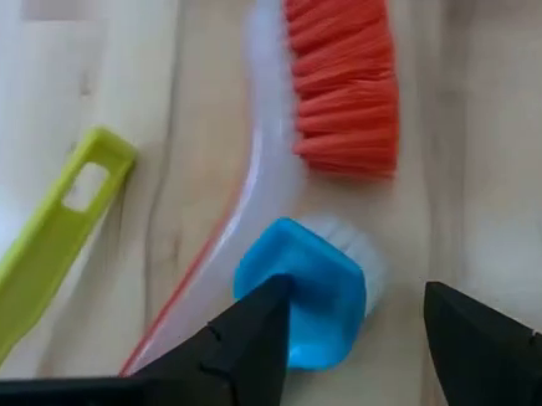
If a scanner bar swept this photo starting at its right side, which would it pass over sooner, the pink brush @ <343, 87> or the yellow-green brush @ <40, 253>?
the pink brush
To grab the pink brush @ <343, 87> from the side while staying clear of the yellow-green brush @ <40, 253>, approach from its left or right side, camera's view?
right
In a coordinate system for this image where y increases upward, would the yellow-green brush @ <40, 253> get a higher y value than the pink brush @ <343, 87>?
no
